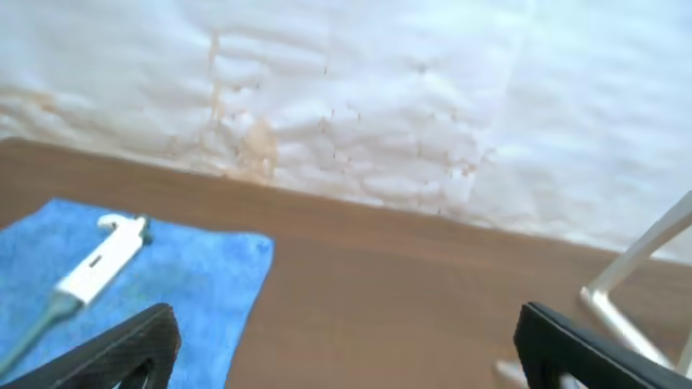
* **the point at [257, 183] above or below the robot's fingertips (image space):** above
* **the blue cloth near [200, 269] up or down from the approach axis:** down
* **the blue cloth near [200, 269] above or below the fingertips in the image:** above
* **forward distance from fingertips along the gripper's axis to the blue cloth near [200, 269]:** 235 mm
